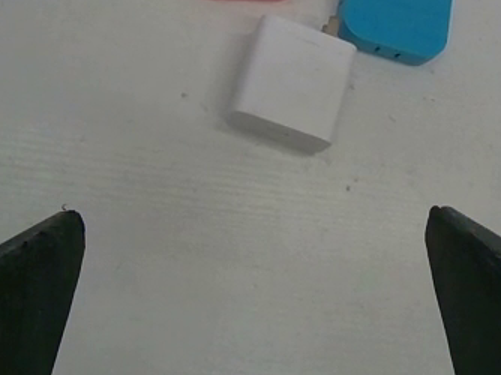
1. If a plate must go to the left of both the blue adapter at (398, 8) and the white adapter at (291, 81) in the image, which one must it go beside, the blue adapter at (398, 8) or the white adapter at (291, 81)?
the white adapter
2. Would the blue adapter at (398, 8) sit on the right once the photo is rotated through 180 degrees?
no
3. Viewed upside down, would the white adapter at (291, 81) look higher in the photo than the blue adapter at (398, 8)?
yes
